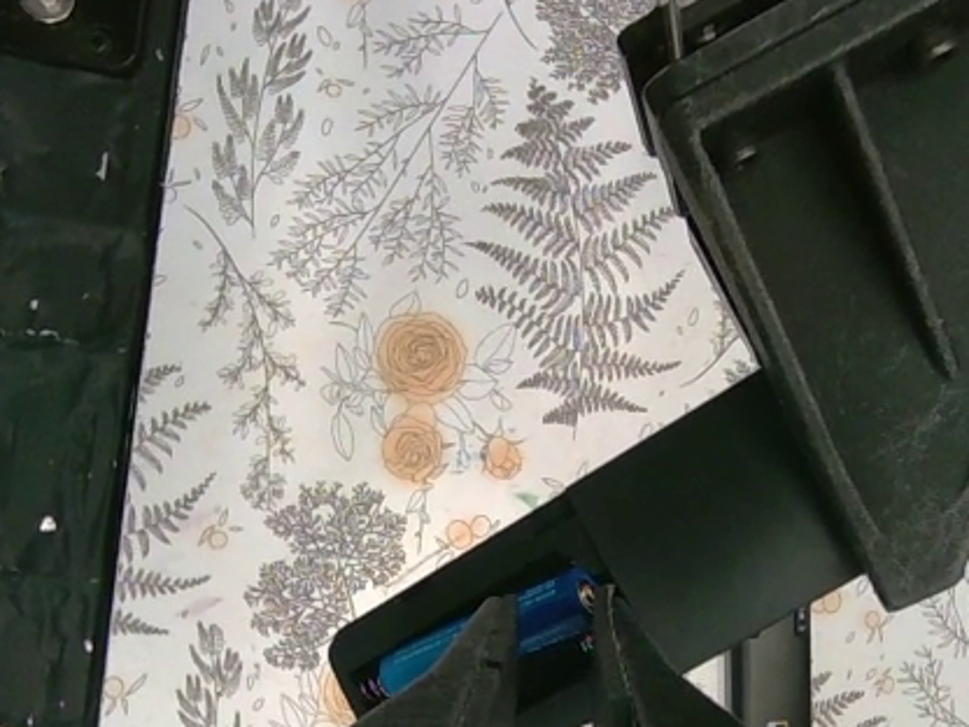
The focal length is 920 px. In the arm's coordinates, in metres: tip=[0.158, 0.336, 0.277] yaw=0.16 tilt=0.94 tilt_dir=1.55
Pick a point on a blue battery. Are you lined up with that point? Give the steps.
Blue battery: pixel (553, 609)
Going straight down, the gripper lands at: (545, 611)
Gap right in the picture ≈ 0.002 m
Gap up in the picture ≈ 0.000 m
Picture right, in the arm's axes = (cos(yaw), sin(yaw)) = (cos(0.16), sin(0.16)) = (0.987, 0.159)
Picture up, in the arm's axes = (-sin(yaw), cos(yaw)) = (-0.159, 0.987)
Move = gap right × picture right + gap up × picture up = 0.002 × (0.987, 0.159) + 0.000 × (-0.159, 0.987) = (0.002, 0.000) m
Goal = tip + move = (0.158, 0.336) + (0.002, 0.000) = (0.160, 0.336) m
Distance to move = √(0.002² + 0.000²) = 0.002 m
Lined up (within 0.02 m)? 0.002 < 0.02, so yes
